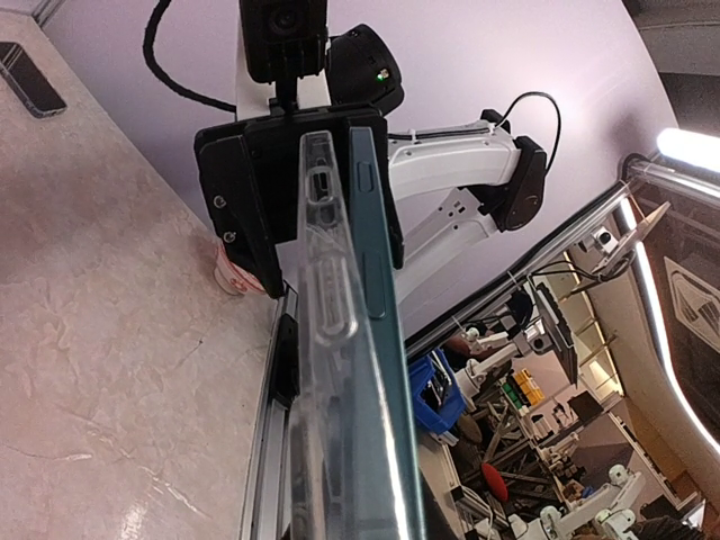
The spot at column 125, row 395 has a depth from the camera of 10.9 in.
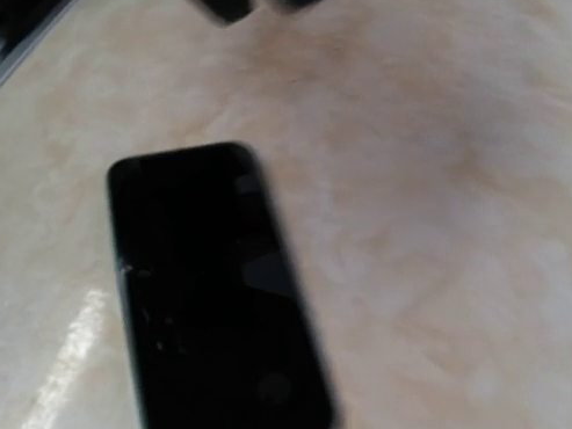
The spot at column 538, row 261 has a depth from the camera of 10.5 in.
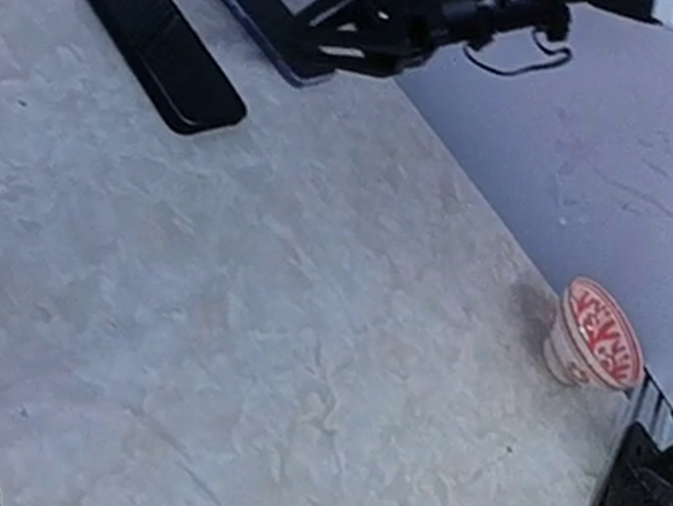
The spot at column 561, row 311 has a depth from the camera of 23.8 in.
